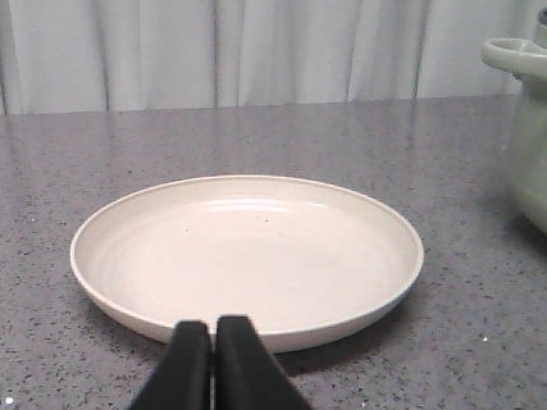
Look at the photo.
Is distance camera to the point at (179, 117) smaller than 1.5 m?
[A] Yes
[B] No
[A]

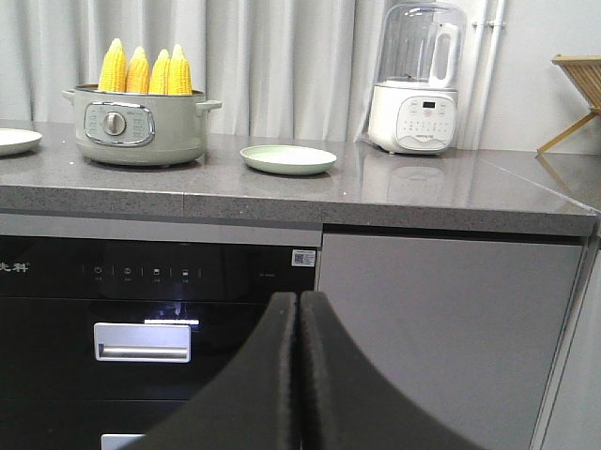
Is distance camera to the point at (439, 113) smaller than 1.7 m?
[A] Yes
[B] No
[A]

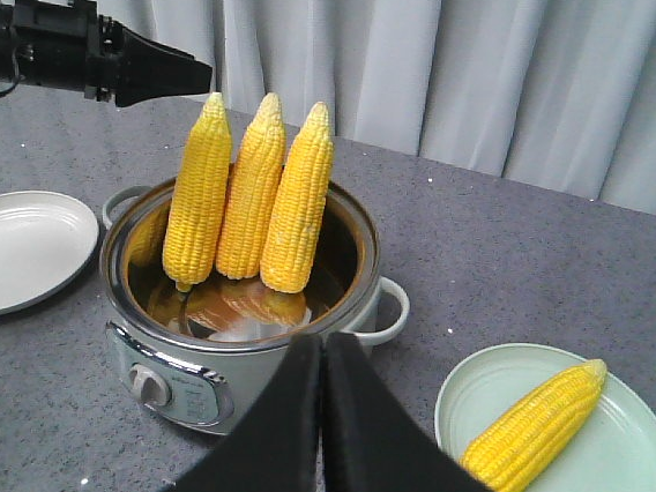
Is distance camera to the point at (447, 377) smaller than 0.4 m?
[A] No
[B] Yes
[A]

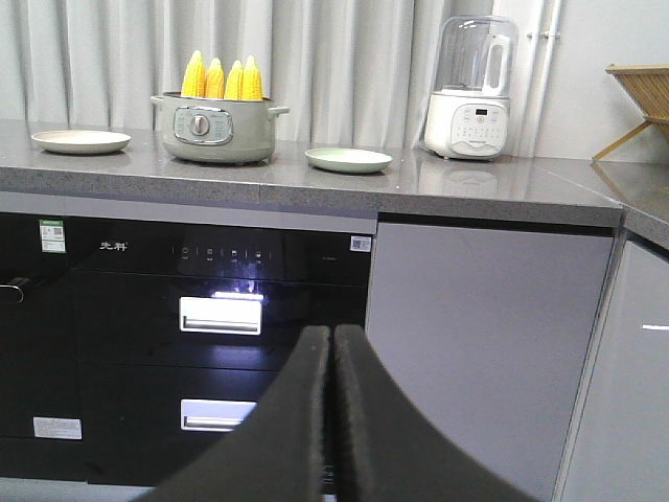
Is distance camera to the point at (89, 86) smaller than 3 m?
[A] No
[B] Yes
[B]

